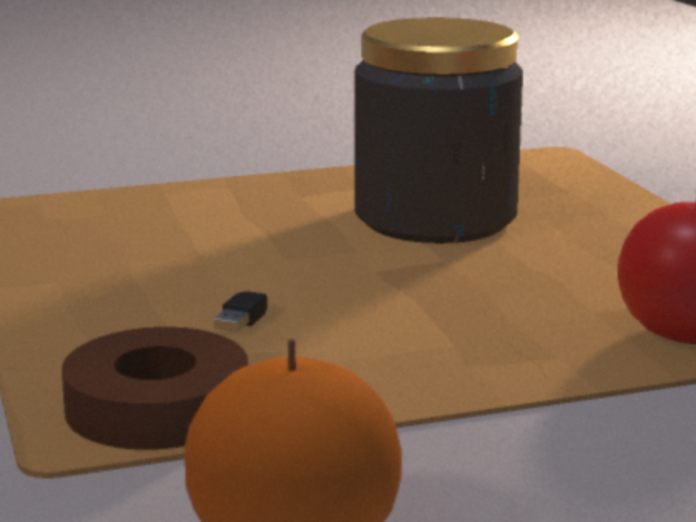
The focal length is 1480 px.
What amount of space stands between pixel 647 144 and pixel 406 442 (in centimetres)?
44.4

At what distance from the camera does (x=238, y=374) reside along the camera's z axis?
0.468 m

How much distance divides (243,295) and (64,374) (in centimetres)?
12.2

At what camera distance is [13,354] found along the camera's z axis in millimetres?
625

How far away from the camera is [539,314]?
2.193 feet

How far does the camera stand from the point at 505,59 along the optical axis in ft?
2.419

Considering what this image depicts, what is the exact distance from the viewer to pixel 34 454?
1.774 feet

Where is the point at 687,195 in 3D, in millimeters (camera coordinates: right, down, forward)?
(193, -37, 842)

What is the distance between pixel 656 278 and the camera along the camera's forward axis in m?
0.611

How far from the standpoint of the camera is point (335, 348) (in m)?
0.632

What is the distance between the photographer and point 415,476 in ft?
1.745

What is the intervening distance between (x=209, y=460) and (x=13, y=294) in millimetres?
271

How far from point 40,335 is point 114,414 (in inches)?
4.58

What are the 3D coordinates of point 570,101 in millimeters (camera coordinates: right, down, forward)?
(158, -113, 1048)
